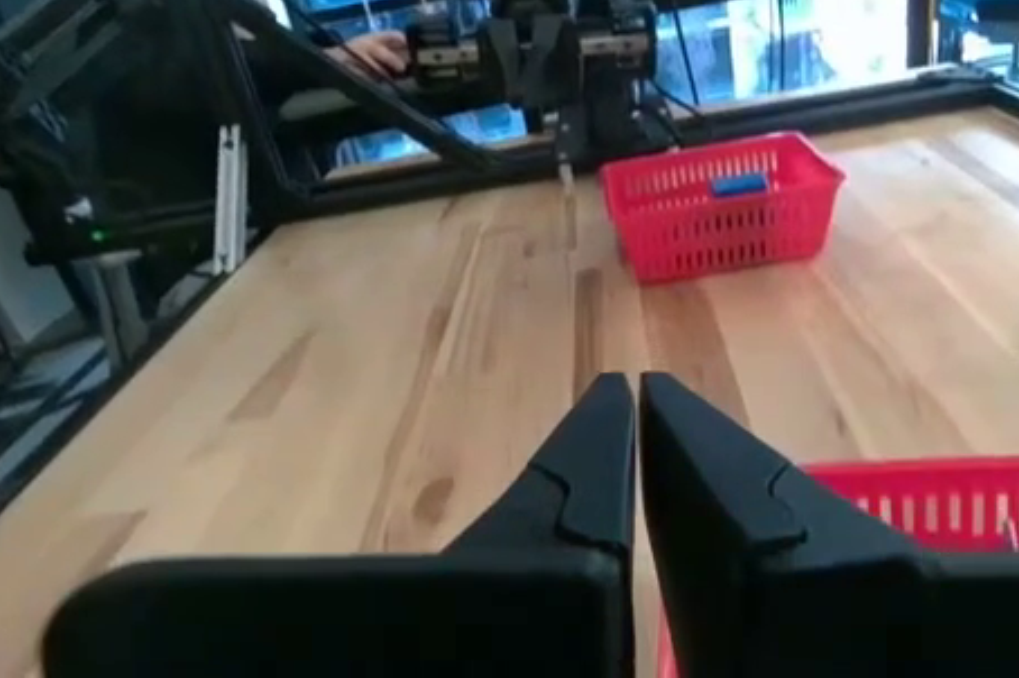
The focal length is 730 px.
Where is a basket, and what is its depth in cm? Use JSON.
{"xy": [701, 225], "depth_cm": 46.9}
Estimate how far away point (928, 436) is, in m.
0.322
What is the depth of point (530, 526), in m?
0.062
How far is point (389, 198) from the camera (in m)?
0.753
